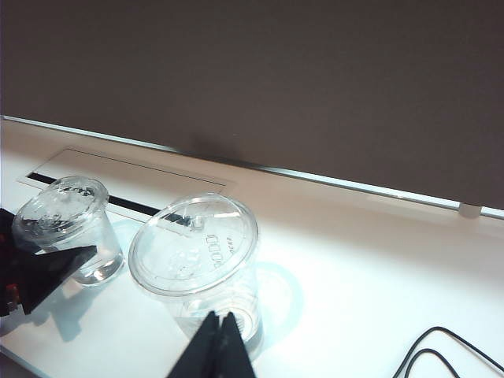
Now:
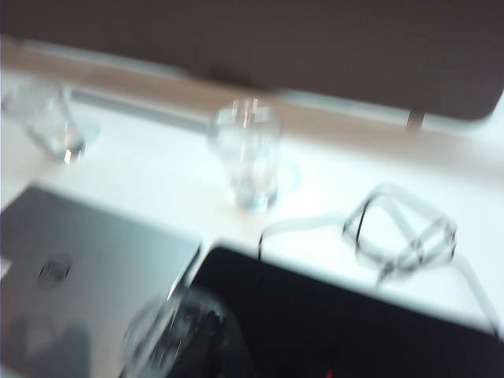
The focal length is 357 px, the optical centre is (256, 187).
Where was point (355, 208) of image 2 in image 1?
[389, 366]
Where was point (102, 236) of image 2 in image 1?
out of view
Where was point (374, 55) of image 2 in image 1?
[400, 126]
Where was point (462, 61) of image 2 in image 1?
out of view
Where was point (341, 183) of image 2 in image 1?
[363, 317]
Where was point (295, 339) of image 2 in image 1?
out of view
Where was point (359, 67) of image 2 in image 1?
[379, 142]
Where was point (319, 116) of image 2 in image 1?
[328, 207]
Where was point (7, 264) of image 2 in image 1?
out of view
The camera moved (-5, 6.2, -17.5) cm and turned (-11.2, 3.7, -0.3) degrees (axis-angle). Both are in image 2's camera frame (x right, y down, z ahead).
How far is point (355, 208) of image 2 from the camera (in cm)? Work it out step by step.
In image 1: (389, 366)
Lens distortion: small
Corrected for the turn = (389, 366) rotated by (11.2, -3.7, 0.3) degrees = (354, 283)
Shift in y = 283 - 208 = 75 px
Pixels from centre = 283 - 187 = 96 px
Depth = (focal length * move down - pixels from centre * move ahead) / shift = (357 * 6.2 - 96 * (-17.5)) / 75 = (2213.4 - (-1680)) / 75 = 3893.4 / 75 = 51.9 cm
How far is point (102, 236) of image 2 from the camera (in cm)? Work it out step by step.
In image 1: out of view, so can't triangulate
Depth ≈ 50.5 cm
